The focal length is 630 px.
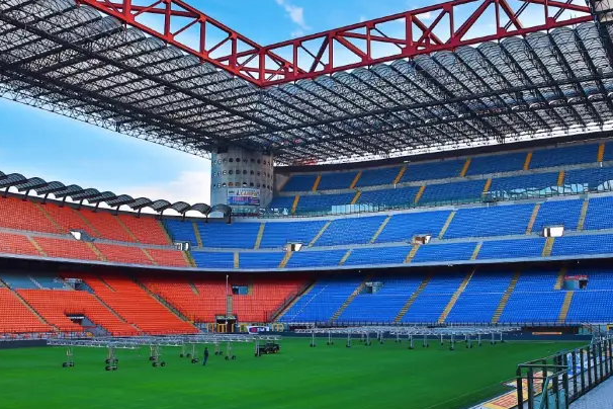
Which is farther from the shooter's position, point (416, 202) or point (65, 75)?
point (416, 202)

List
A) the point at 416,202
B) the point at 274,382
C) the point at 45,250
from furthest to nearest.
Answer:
the point at 416,202 → the point at 45,250 → the point at 274,382

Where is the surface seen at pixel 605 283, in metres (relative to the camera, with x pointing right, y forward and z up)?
(26.16, 54.10, -6.95)

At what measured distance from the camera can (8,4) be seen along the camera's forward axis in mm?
36974

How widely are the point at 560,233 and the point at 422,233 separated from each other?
47.2 ft

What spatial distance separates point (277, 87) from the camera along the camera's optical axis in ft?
166

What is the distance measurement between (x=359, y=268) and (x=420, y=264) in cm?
714

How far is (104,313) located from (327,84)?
2803cm

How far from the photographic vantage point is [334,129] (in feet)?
210

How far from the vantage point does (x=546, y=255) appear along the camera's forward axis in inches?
2234

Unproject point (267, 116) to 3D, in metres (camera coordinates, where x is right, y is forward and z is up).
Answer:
(-3.65, 60.08, 8.30)

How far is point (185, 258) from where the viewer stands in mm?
70809

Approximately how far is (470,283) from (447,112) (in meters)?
16.8

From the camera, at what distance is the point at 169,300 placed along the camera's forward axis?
66.0 metres

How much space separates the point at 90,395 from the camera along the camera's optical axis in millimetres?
22433

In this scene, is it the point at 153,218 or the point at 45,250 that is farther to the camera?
the point at 153,218

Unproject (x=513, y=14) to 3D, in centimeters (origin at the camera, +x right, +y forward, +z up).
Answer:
(1279, 3835, 1173)

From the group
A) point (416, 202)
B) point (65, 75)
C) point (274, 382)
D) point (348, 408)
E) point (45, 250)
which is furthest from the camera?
point (416, 202)

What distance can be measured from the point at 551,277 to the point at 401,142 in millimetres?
22673

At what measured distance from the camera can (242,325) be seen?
212 feet

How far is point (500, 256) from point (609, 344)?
45291mm

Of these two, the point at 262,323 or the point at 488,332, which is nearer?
the point at 488,332

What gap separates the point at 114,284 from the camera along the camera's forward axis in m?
63.9
